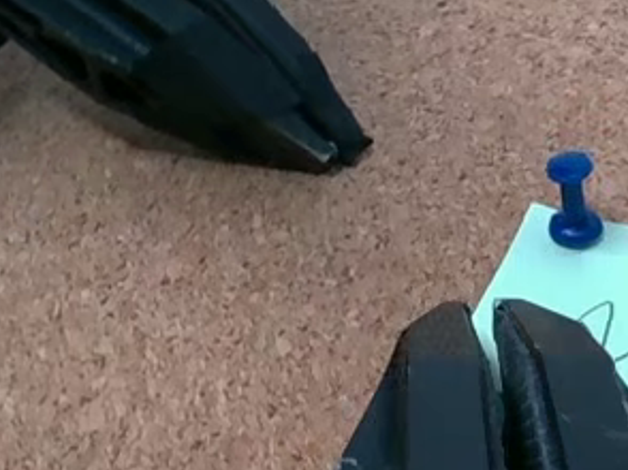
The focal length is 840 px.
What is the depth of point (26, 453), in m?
0.12
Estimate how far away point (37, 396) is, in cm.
12.6
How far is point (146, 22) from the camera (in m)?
0.14
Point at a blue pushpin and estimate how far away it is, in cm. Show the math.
Position in the image: (571, 201)
Edge pixels: (573, 150), (577, 248)
Apparent span = sqrt((577 - 573)^2 + (248 - 150)^2) = 98 px
Physical span ≈ 1.5 cm
Depth = focal length * physical span / apparent span = 840 * 1.5 / 98 = 12.9 cm
